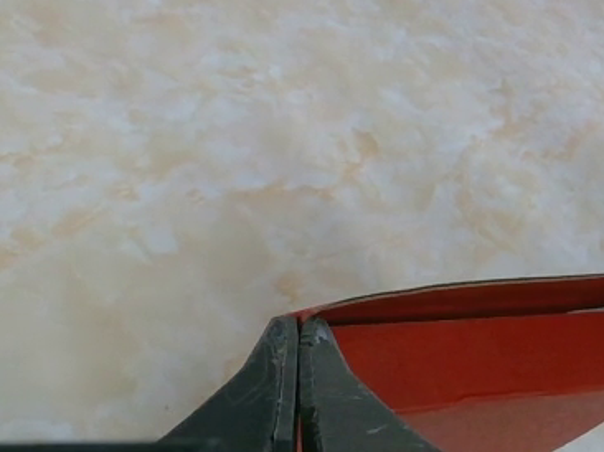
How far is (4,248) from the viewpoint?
0.234 m

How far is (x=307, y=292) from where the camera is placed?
0.880 ft

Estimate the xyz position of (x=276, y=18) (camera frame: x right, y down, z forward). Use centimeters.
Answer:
(-1.6, -12.5, 39.6)

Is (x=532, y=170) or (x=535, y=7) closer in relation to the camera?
(x=532, y=170)

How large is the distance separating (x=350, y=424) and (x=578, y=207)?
0.331 meters

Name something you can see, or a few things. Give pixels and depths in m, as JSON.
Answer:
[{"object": "red sheet", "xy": [502, 363], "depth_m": 0.169}]

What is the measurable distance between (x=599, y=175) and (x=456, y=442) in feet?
0.936

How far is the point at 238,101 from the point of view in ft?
1.093

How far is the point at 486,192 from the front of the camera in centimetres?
35.4

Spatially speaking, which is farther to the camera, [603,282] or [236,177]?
[236,177]

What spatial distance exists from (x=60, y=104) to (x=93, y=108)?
14mm

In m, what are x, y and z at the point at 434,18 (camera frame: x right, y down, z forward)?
(0.095, -0.147, 0.466)

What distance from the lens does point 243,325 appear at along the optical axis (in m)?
0.248

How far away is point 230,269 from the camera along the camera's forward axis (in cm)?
26.3

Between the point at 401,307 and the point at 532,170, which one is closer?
the point at 401,307

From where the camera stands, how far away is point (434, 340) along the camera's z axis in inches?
6.56

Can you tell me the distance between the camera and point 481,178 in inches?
14.17

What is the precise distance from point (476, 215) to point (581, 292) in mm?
155
